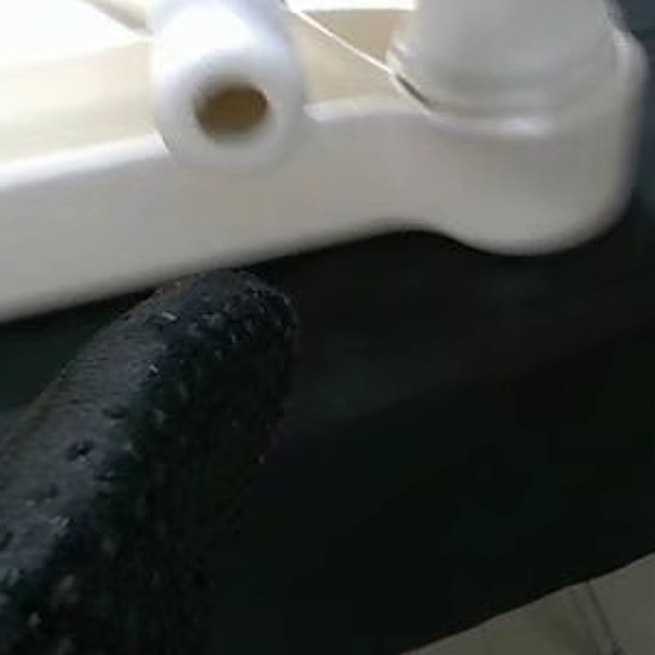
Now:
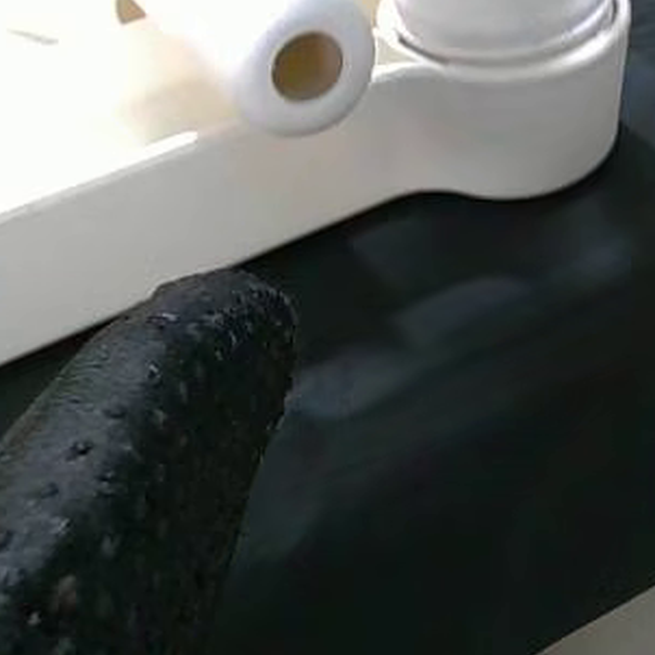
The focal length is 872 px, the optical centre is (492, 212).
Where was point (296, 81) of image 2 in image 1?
moved
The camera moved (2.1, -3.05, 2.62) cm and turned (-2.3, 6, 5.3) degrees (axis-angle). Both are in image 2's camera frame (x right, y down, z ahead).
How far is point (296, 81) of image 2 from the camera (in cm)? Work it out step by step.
Match in image 1: it moved, so can't triangulate
Depth by eye ≈ 18.3 cm
